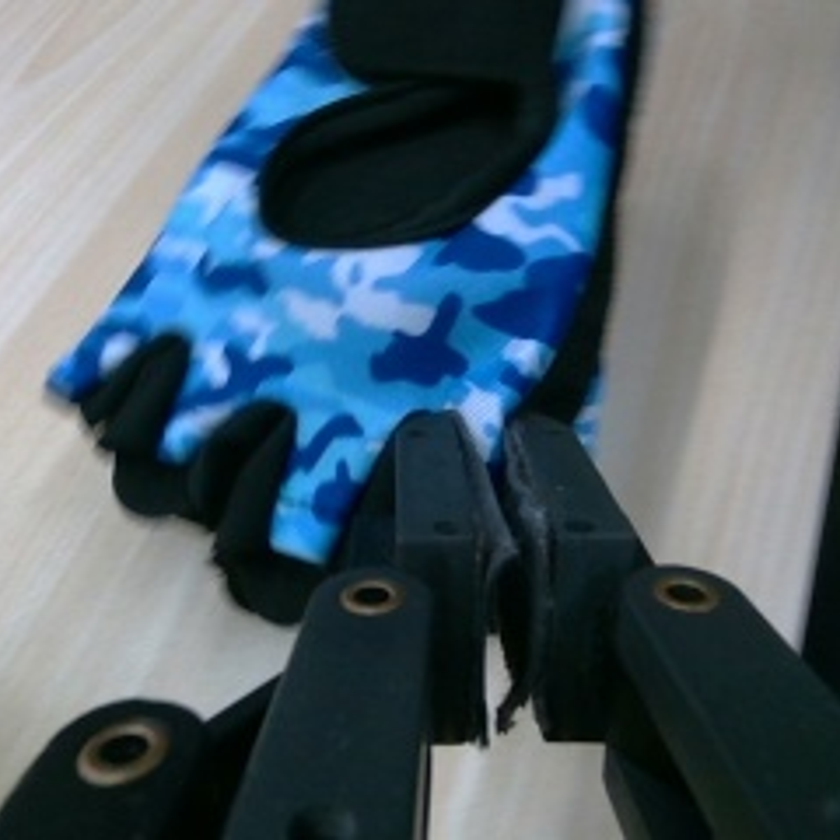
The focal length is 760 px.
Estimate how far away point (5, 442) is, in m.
0.17
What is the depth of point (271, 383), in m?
0.12
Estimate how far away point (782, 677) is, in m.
0.06
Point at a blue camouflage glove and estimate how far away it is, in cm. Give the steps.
Location: (428, 176)
Opposite edges: (218, 141), (579, 406)
Apparent span = sqrt((579 - 218)^2 + (406 - 141)^2) = 448 px
True span ≈ 7.6 cm
Depth = focal length * true span / apparent span = 760 * 7.6 / 448 = 12.9 cm
